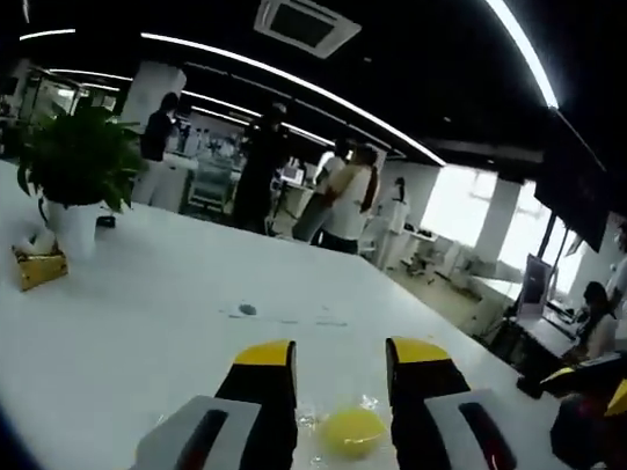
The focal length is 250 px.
Depth to the point at <473, 291>, please. Roughly is fine. -> about 4.0 metres
Range to the point at <478, 215>? Roughly is fine. -> about 4.4 metres
Range to the point at <187, 167>? Roughly is fine. -> about 2.7 metres
depth of the point at <476, 183>
Roughly is fine. -> about 4.6 metres
how far between the point at <478, 215> and the point at <476, 183>
Roughly is fine. -> about 0.8 metres
Please report the distance between the lens and the point at <427, 291>. Roughly is fine. -> about 3.7 metres
is the camera less than 2.2 metres away from the point at <408, 227> -> no
The point at <418, 141> is how far from the camera? Roughly is fine. -> about 4.8 metres
